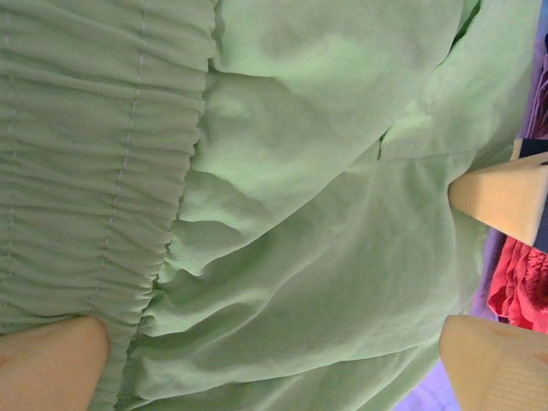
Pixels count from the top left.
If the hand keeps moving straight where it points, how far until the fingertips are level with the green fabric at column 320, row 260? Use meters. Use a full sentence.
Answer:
Along the tool axis, the green fabric at column 320, row 260 sits beyond the tool tip by 0.055 m.
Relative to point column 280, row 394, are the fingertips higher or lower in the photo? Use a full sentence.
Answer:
In the photo, the fingertips appear higher than point column 280, row 394.
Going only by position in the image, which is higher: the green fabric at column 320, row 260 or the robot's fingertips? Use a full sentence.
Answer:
The green fabric at column 320, row 260 is higher in the image.
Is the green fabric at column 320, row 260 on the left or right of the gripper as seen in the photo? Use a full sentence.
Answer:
Aligning the TCP with the green fabric at column 320, row 260 requires a shift to the right.
